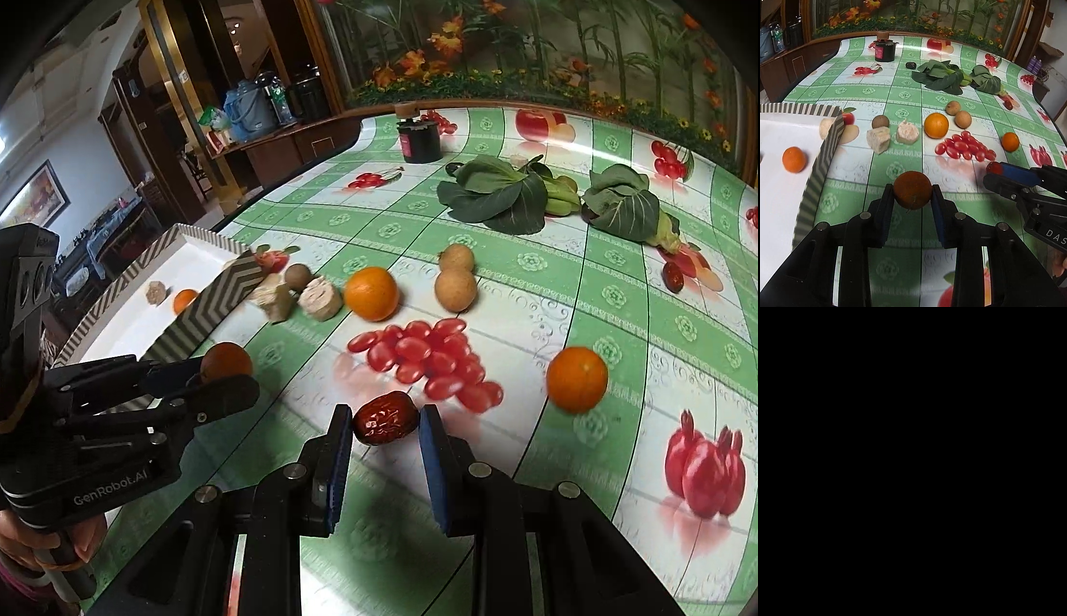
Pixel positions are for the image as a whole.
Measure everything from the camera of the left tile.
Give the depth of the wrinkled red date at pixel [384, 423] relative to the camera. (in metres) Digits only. 0.110
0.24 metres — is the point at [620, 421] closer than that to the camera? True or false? true
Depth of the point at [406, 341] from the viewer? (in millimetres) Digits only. 175
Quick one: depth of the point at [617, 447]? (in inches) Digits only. 3.9
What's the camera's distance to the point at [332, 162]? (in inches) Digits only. 19.2
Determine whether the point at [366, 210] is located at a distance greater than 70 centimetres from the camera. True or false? false
